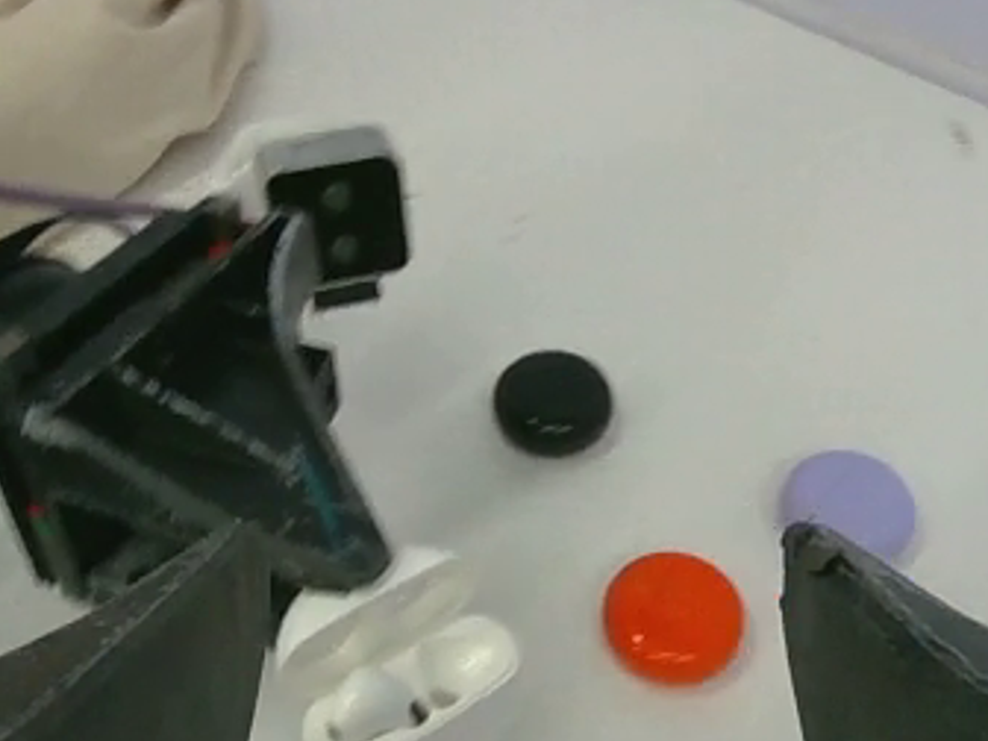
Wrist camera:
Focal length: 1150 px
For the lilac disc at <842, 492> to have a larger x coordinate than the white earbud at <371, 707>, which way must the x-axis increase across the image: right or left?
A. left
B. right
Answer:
B
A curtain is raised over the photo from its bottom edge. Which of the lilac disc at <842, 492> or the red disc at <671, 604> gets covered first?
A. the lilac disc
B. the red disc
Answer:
B
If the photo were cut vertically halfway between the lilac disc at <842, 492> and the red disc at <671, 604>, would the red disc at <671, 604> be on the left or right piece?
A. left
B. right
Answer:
A
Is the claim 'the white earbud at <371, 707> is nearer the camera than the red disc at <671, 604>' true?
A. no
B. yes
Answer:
B
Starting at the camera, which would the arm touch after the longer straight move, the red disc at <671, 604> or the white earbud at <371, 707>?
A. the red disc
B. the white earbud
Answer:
A
